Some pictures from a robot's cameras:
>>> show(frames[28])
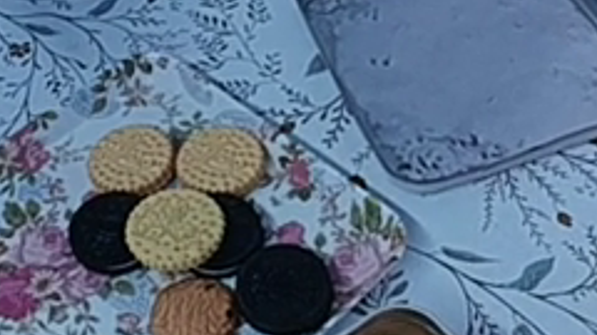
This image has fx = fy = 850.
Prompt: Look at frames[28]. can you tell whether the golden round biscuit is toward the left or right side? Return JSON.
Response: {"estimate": "left"}

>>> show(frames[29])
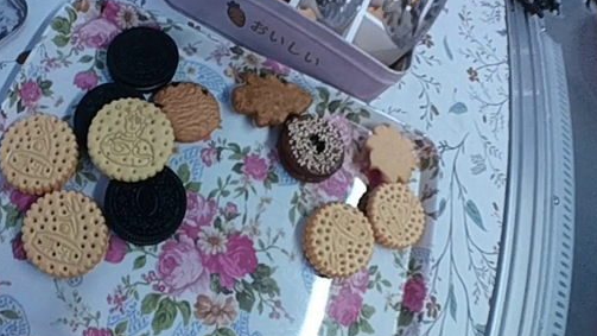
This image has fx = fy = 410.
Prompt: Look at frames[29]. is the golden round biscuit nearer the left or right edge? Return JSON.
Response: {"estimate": "left"}

